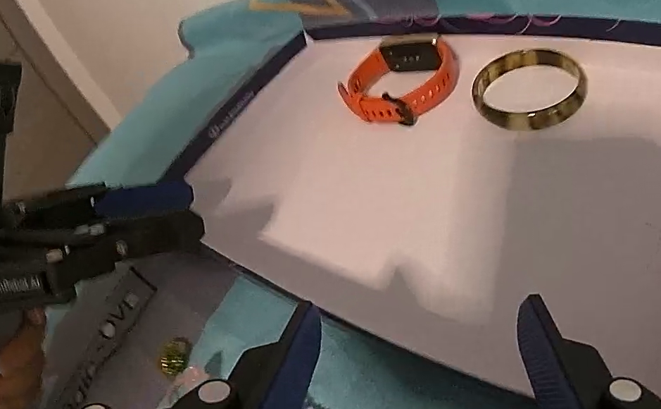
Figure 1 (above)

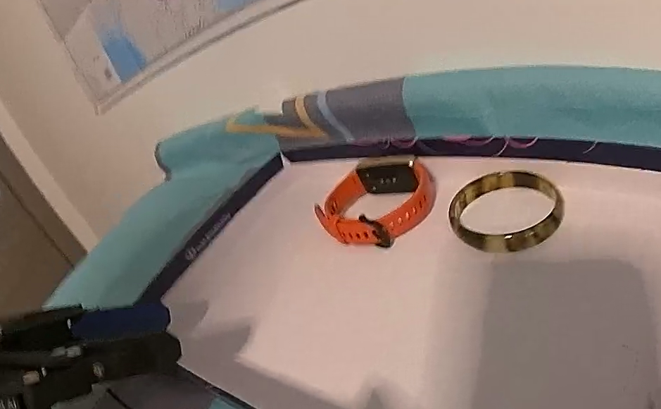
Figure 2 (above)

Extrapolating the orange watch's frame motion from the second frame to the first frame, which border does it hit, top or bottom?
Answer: Top
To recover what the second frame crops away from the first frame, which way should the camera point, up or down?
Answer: Down
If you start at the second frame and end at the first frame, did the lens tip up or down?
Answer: Down
